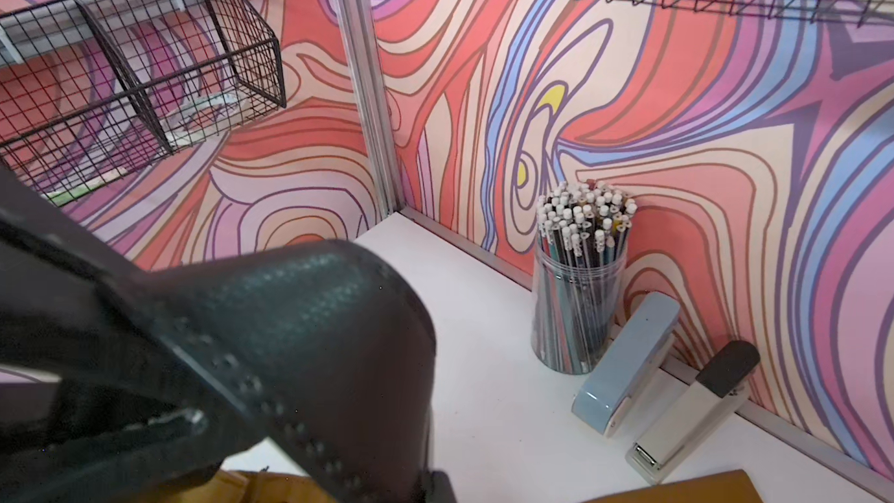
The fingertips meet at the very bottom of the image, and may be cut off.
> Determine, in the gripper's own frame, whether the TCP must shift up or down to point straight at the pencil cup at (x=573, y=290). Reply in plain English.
Shift down.
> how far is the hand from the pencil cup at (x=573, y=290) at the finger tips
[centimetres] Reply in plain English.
Distance is 35.4 centimetres.
